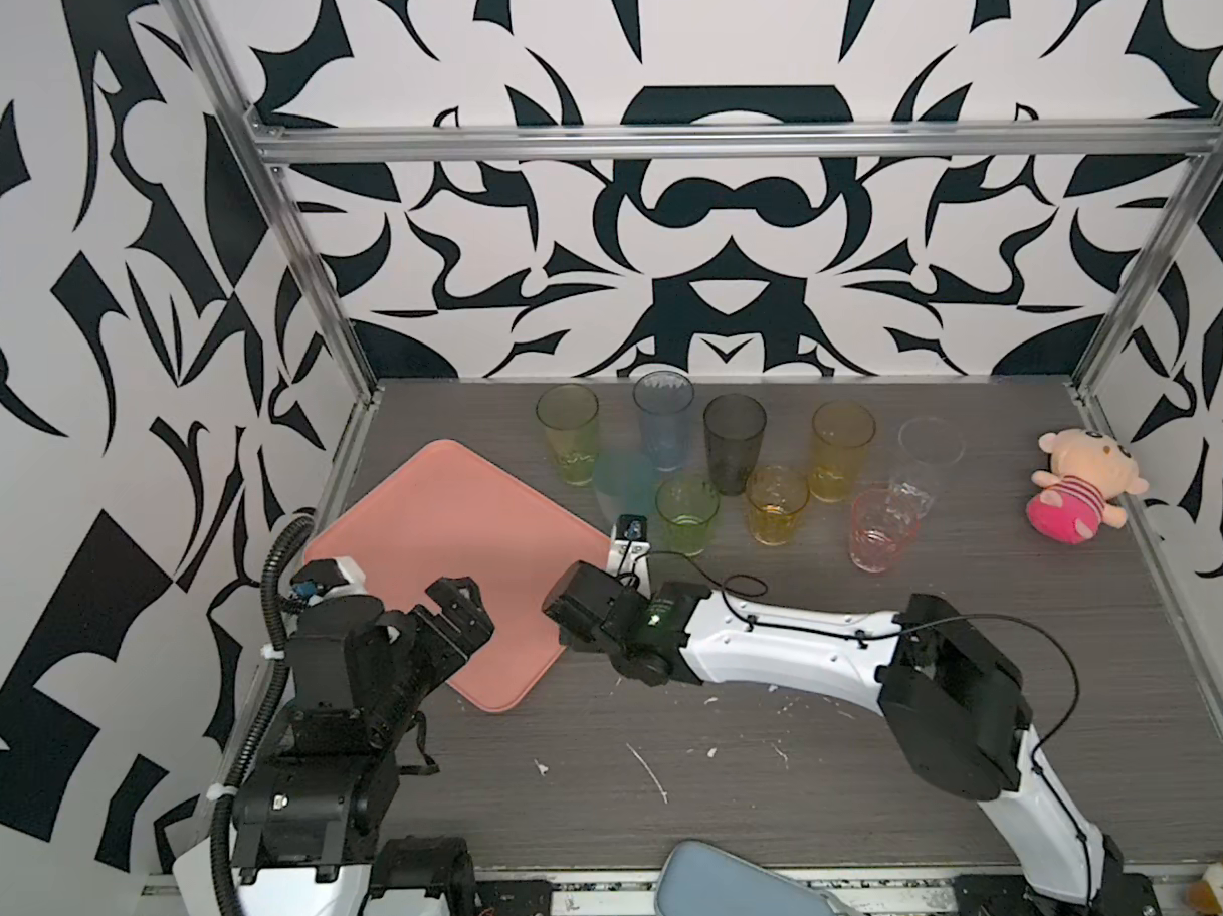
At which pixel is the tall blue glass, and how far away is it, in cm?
(663, 398), 106.6 cm
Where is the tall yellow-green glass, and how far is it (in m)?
(567, 412), 1.015 m
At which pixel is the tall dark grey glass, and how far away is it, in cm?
(735, 424), 102.2 cm
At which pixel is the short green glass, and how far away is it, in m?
(683, 504), 1.051 m
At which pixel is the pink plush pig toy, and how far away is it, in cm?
(1087, 478), 104.0 cm
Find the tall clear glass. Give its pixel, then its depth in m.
(929, 445), 0.983 m
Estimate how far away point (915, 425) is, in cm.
100.2
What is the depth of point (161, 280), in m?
0.819
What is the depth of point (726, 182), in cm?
103.7
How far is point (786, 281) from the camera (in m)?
1.169
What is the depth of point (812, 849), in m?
0.803
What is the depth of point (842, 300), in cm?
117.6
